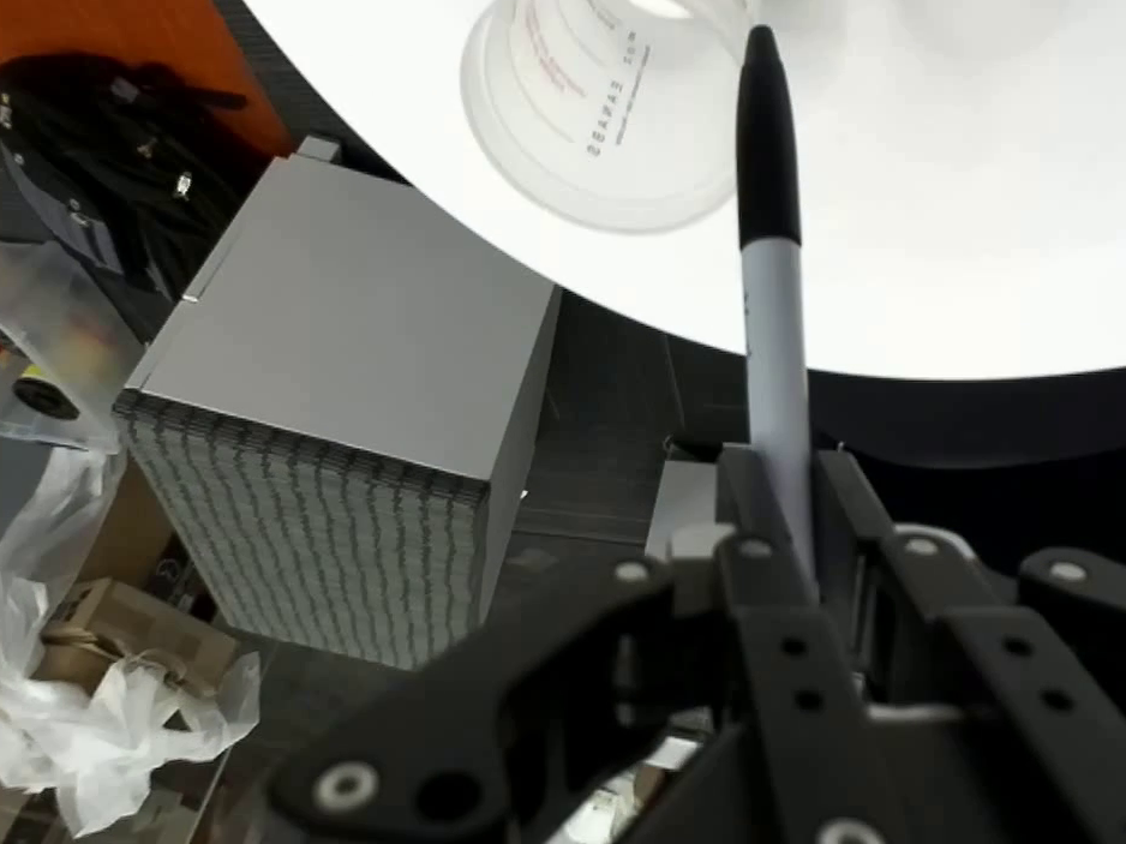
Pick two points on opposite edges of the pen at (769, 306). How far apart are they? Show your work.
Real size: about 1.1 cm
Endpoints: (745, 308), (802, 305)
Apparent size = sqrt((802 - 745)^2 + (308 - 305)^2) = 57 px
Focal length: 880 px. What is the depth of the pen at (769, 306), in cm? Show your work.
Depth = focal length * real size / apparent size = 880 * 1.1 / 57 = 17.0 cm
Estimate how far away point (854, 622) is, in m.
0.139
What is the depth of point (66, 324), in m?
1.860
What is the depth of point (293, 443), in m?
1.189
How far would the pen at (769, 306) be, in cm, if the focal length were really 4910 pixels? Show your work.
Depth = focal length * real size / apparent size = 4910 * 1.1 / 57 = 94.8 cm
